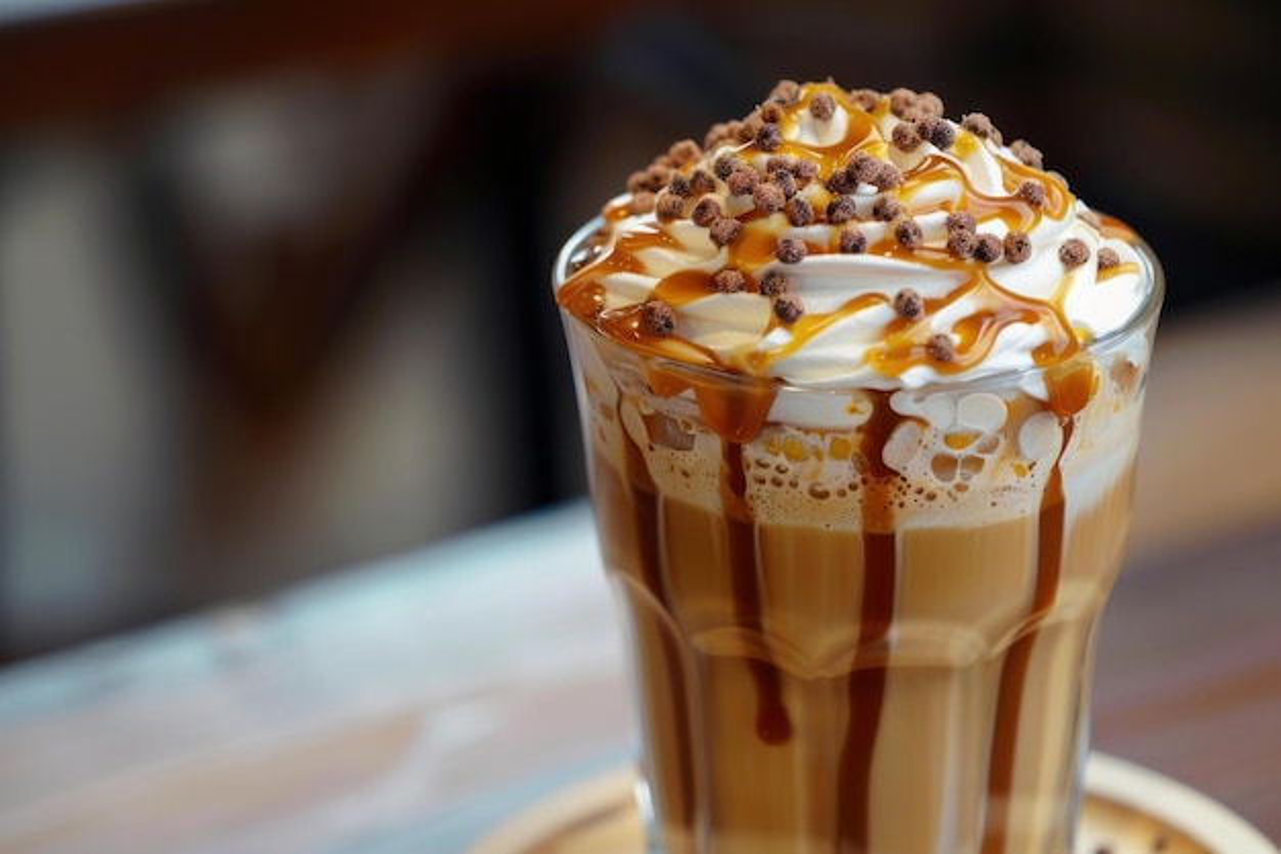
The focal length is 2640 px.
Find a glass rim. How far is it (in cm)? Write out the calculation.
Location: (940, 383)
Edge pixels: (565, 316), (1142, 328)
Span in pixels = sqrt((1142 - 565)**2 + (328 - 316)**2) = 577 px
Actual span ~ 8.3 cm
Depth = focal length * actual span / span in pixels = 2640 * 8.3 / 577 = 38.0 cm
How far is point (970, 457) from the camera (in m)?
0.368
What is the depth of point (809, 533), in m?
0.376
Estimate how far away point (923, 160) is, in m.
0.387
